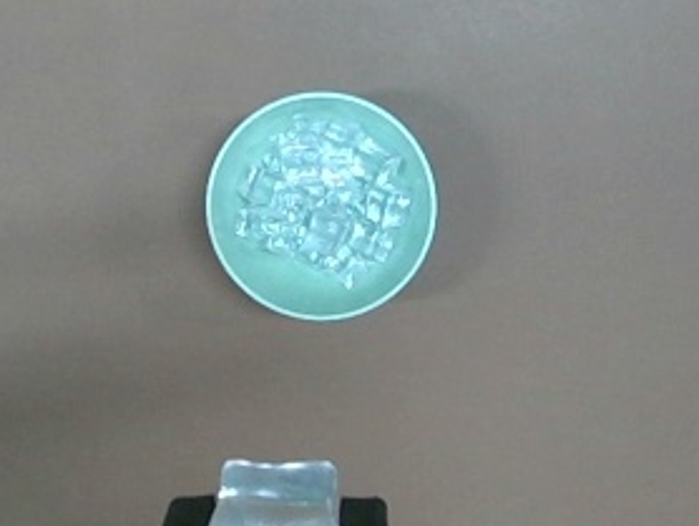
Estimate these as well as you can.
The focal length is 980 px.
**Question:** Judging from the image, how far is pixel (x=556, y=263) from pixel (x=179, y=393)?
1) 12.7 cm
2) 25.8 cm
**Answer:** 2

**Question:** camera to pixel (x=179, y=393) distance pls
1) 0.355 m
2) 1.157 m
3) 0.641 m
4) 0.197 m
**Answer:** 3

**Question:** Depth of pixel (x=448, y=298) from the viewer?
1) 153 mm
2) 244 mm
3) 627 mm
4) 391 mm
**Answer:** 3

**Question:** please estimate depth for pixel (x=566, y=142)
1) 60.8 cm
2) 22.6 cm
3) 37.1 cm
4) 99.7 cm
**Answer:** 1

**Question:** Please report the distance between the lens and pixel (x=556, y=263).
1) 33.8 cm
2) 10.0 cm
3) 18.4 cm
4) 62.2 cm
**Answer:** 4

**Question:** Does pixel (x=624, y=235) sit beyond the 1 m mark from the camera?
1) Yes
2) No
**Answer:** 2

